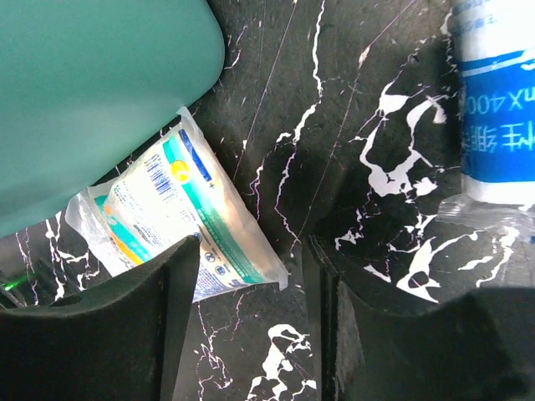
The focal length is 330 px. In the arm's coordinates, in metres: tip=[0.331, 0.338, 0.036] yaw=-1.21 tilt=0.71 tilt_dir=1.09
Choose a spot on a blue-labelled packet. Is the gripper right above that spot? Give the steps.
Blue-labelled packet: pixel (493, 100)
Where the gripper would land: (250, 240)
Error right in the image ≈ 0.078 m
Error up in the image ≈ 0.066 m
Image right, in the arm's axes = (cos(yaw), sin(yaw)) = (cos(-1.21), sin(-1.21)) = (0.353, -0.936)
Image up, in the arm's axes = (-sin(yaw), cos(yaw)) = (0.936, 0.353)
Move = error right * image right + error up * image up = 0.078 * (0.353, -0.936) + 0.066 * (0.936, 0.353) = (0.089, -0.050) m
Target = tip + move = (0.331, 0.338) + (0.089, -0.050) = (0.420, 0.288) m
Length of the move = sqrt(0.089^2 + (-0.050)^2) = 0.102 m
Lined up (within 0.02 m)? 0.102 >= 0.02, so no
